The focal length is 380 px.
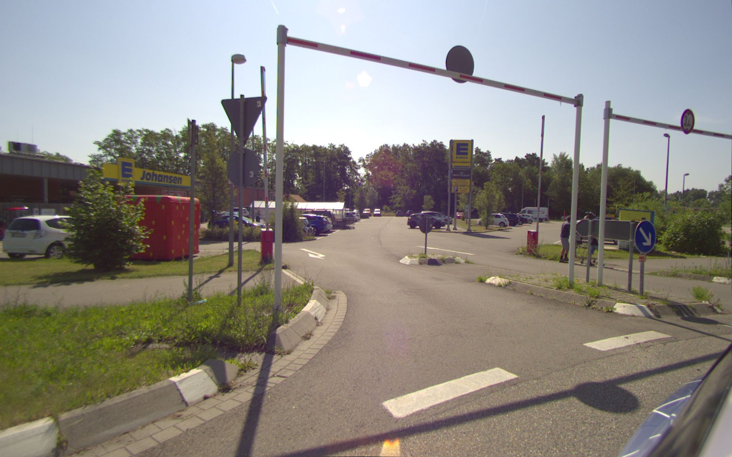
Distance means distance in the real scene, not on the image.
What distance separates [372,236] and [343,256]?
13.0 metres

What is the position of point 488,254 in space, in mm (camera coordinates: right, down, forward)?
(5532, 1268, 16487)

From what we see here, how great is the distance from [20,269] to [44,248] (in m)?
3.25

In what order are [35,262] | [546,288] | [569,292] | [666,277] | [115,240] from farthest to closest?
[35,262] > [666,277] > [115,240] > [546,288] > [569,292]

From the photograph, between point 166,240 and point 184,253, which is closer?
point 166,240

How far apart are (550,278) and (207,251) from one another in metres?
13.8

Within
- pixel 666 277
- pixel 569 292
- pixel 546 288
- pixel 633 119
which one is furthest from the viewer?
pixel 666 277

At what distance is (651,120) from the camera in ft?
28.2

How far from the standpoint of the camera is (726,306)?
22.6ft

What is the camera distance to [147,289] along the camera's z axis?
296 inches

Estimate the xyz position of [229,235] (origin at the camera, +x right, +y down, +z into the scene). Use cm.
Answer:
(-854, 68, 2454)

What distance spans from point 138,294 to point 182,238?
7.61 metres

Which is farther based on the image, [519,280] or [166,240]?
[166,240]

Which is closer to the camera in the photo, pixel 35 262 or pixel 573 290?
pixel 573 290

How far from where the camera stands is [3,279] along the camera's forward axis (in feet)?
27.4

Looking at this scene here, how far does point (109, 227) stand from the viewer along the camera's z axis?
9.92m

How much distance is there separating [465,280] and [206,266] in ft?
23.7

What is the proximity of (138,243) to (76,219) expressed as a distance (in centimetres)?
162

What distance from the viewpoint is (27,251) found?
12.6 meters

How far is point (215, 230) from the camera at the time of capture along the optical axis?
2497 cm

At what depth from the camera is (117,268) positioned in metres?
10.3

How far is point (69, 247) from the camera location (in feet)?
31.4

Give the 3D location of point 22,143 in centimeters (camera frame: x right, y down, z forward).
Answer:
(-2569, -587, 2875)
